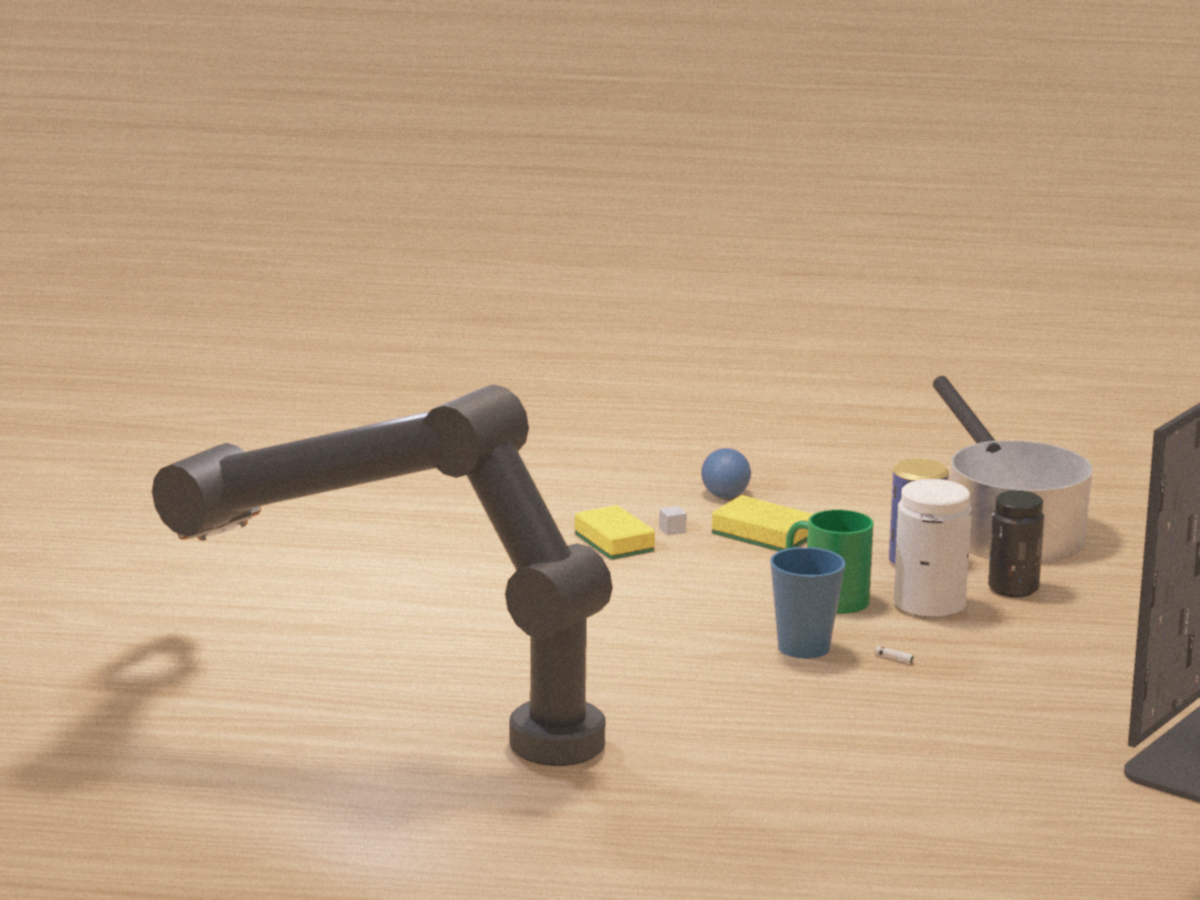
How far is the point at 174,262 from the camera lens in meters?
4.767

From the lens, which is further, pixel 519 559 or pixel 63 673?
pixel 63 673

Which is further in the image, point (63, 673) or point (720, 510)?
point (720, 510)

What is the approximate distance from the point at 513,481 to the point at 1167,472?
0.665m

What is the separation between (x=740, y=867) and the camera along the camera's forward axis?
9.725 ft

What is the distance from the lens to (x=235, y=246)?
485.1 cm

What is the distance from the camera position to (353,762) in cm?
316.3

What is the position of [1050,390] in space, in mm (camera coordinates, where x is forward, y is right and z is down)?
(4270, 623, -82)

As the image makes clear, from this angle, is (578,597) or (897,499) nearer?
(578,597)

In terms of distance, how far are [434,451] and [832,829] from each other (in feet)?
1.809

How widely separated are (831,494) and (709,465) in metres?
0.166

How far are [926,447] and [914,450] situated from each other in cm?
2.1

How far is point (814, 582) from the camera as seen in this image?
3375mm

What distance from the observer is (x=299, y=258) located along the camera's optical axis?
4.796 m

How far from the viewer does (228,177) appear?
17.141 ft

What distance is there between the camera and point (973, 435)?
12.572 feet

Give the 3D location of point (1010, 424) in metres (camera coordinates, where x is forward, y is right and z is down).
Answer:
(4.139, 0.551, -0.034)
